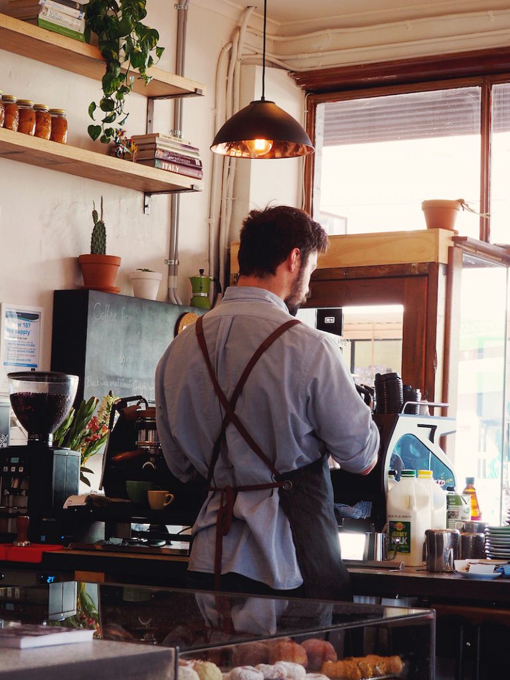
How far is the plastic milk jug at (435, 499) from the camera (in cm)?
277.5
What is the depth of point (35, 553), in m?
3.02
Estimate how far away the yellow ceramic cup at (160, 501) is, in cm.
298.6
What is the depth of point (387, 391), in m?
2.98
